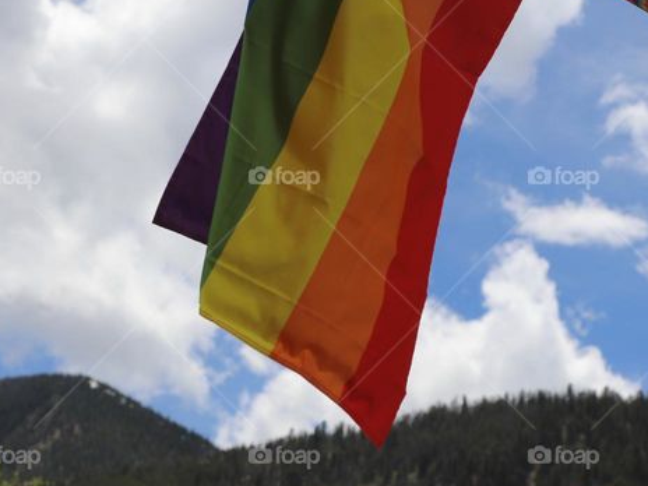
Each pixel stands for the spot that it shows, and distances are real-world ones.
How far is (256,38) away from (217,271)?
1.60 metres

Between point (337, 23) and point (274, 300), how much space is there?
1883mm

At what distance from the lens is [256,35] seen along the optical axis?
8.18 m

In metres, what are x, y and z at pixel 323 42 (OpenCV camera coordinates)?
(0.00, -1.33, 8.06)

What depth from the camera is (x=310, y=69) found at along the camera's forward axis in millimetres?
8062

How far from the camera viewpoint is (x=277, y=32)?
8167 mm

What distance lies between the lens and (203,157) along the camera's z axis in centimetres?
844

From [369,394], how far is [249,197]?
154cm

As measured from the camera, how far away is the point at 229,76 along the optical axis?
331 inches

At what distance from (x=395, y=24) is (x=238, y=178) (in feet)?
4.74

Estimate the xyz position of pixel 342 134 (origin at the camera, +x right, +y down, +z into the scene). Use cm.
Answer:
(12, -70, 791)

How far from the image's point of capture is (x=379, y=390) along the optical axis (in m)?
7.48

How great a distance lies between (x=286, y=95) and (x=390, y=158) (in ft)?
2.97

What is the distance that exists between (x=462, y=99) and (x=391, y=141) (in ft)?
1.87

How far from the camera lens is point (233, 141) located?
26.4 ft

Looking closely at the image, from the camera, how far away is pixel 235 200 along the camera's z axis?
8045 millimetres

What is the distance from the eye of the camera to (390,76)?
773 cm

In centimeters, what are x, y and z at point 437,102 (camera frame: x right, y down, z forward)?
(69, -86, 745)
